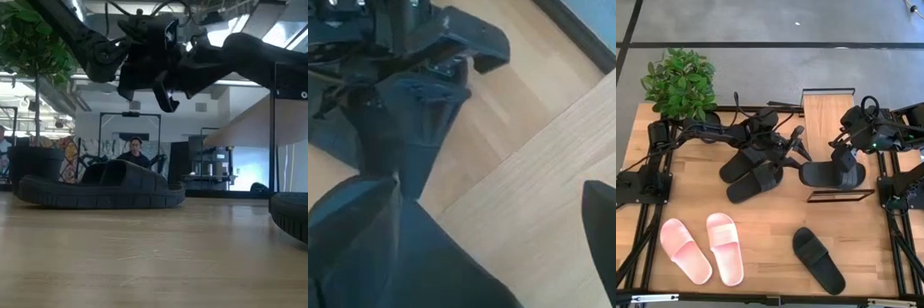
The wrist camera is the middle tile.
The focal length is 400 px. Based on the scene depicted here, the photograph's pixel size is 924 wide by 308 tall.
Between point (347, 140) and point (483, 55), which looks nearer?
point (483, 55)

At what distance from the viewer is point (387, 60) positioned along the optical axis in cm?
26.0

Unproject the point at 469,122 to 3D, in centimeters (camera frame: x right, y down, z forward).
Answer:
(0.9, -4.2, 51.8)

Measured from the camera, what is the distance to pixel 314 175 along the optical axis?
0.488m

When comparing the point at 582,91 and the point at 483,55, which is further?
the point at 582,91

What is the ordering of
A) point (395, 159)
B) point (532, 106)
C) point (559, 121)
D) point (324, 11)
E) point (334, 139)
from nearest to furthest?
point (324, 11) → point (395, 159) → point (559, 121) → point (334, 139) → point (532, 106)

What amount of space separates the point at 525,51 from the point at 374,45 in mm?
341

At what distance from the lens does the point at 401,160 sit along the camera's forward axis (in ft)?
0.854

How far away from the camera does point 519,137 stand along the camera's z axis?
20.22 inches

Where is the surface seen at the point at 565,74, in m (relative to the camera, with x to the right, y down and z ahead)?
(0.143, -0.110, 0.545)

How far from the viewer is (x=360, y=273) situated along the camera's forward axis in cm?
7.6

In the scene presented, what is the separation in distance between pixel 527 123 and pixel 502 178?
7.49 inches

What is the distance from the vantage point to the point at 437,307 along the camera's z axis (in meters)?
0.269

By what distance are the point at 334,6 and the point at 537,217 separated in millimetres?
226

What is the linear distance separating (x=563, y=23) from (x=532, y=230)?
352mm

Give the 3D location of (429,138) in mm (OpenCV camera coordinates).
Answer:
(-22, -11, 262)

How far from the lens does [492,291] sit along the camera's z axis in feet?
0.882

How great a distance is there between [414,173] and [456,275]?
0.253 feet

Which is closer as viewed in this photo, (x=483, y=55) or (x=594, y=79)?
(x=483, y=55)

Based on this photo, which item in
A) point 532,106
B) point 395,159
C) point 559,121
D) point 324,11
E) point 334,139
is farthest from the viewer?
point 532,106

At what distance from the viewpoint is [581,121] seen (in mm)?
369

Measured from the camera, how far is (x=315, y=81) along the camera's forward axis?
49.9 cm

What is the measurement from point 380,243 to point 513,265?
25.5 cm
